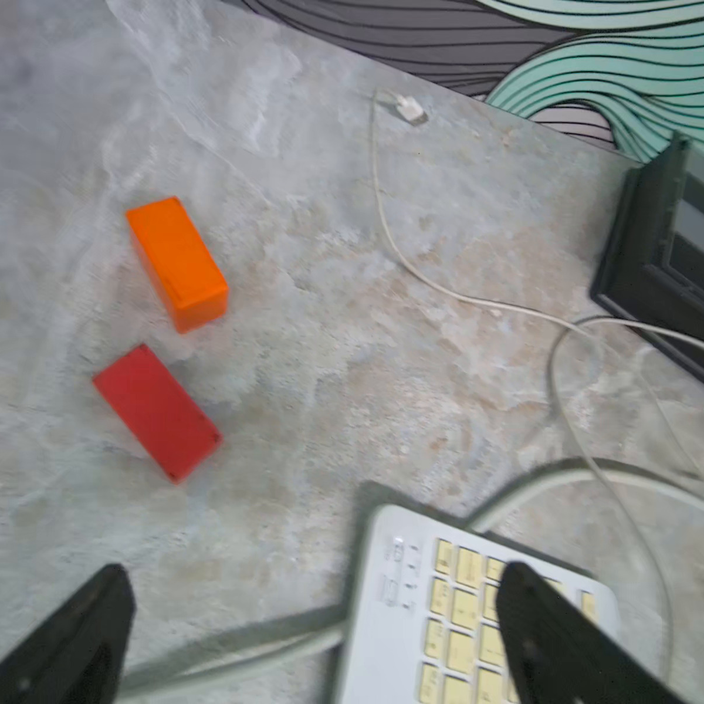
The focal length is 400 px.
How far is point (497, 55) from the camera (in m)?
0.365
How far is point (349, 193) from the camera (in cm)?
28.5
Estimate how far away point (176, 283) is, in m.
0.195
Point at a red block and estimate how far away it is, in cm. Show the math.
Location: (175, 431)
Edges: (117, 360), (200, 461)
Size in pixels = √((200 − 117)² + (461 − 360)²) = 131 px
Actual size ≈ 6.1 cm
Depth = focal length × actual size ÷ size in pixels = 400 × 6.1 ÷ 131 = 18.6 cm
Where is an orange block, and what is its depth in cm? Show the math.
Location: (190, 284)
Edges: (150, 276), (205, 247)
Size in pixels = √((205 − 150)² + (276 − 247)²) = 62 px
Actual size ≈ 3.1 cm
Depth = focal length × actual size ÷ size in pixels = 400 × 3.1 ÷ 62 = 20.0 cm
